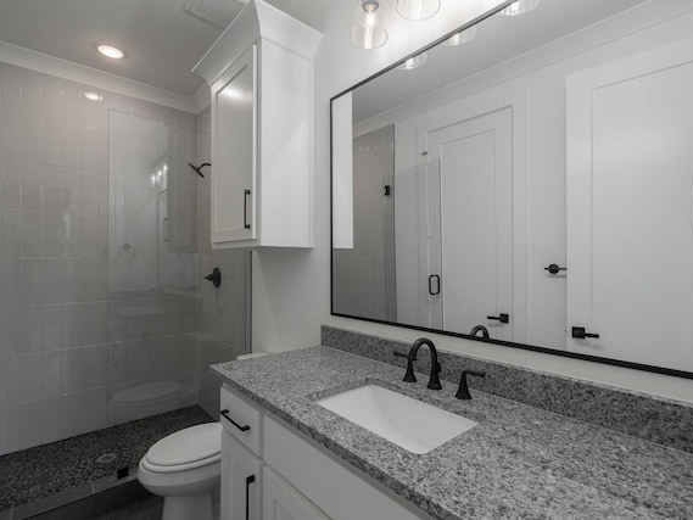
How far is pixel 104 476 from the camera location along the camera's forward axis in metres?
1.88

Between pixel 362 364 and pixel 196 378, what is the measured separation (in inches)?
77.0

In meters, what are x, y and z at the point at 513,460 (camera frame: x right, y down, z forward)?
(0.32, 0.38, 0.70)

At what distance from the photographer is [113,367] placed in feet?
8.02

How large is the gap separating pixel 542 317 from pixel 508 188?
1.20ft

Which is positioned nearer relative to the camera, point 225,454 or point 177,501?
point 225,454

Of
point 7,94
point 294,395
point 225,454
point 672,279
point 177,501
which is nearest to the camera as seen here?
point 672,279

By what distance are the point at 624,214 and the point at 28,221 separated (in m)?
2.88

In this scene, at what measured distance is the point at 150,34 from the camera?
78.5 inches

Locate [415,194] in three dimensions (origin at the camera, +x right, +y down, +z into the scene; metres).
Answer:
(0.25, -0.23, 1.29)

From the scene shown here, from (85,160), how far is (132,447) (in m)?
1.85

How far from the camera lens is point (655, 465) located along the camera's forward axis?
2.25ft

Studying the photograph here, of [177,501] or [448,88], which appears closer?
[448,88]

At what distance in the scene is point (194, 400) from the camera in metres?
2.77

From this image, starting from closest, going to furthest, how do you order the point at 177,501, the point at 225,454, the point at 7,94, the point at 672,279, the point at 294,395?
the point at 672,279
the point at 294,395
the point at 225,454
the point at 177,501
the point at 7,94

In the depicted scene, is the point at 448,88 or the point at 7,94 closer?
the point at 448,88

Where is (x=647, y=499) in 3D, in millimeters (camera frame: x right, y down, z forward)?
(480, 384, 587)

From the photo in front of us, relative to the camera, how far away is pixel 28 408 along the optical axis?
2.15 metres

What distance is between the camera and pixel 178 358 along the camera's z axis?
8.90 feet

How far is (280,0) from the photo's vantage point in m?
1.76

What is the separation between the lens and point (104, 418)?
2.38 meters

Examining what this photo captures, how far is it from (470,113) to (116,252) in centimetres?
240

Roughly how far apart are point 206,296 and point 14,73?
1.76 metres
